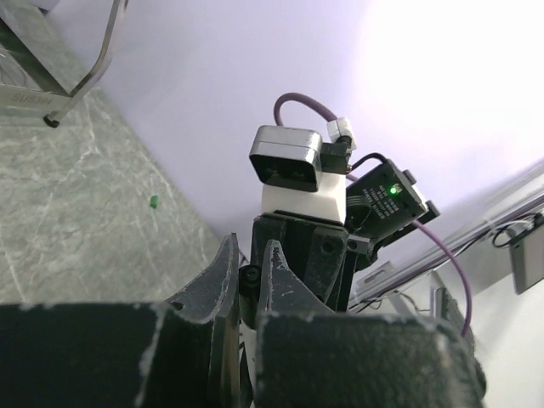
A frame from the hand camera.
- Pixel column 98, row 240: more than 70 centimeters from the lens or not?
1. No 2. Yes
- 1
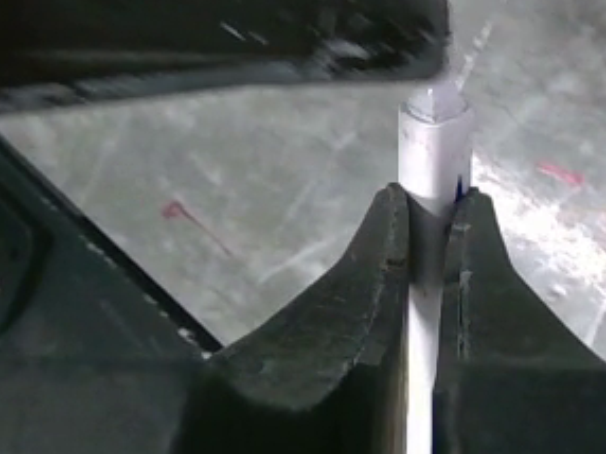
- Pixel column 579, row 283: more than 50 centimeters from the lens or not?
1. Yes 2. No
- 2
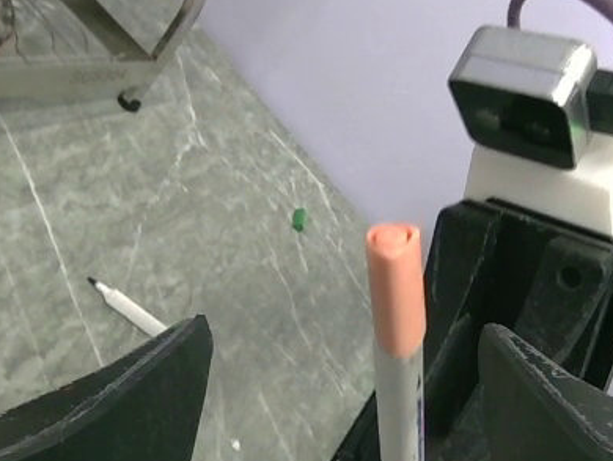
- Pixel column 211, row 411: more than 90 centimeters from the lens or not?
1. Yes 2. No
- 2
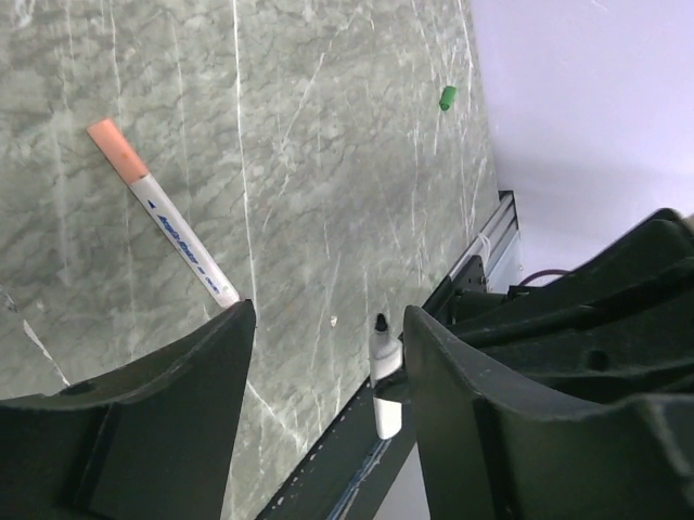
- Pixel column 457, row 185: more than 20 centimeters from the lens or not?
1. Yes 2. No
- 1
